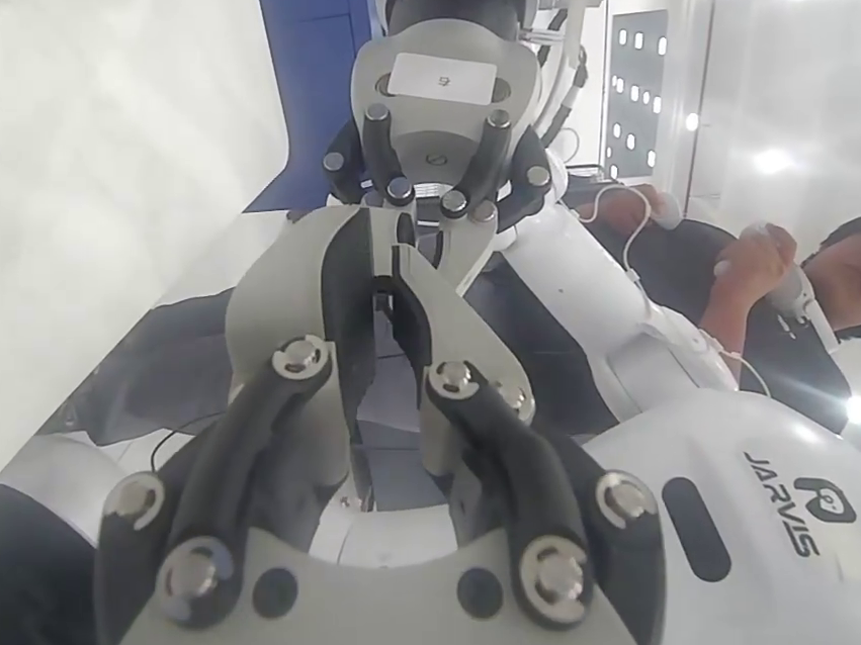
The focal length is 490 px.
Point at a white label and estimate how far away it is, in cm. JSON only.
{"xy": [417, 74], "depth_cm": 18.0}
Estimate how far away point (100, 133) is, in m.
0.36
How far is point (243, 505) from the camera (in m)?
0.07
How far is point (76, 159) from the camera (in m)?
0.34
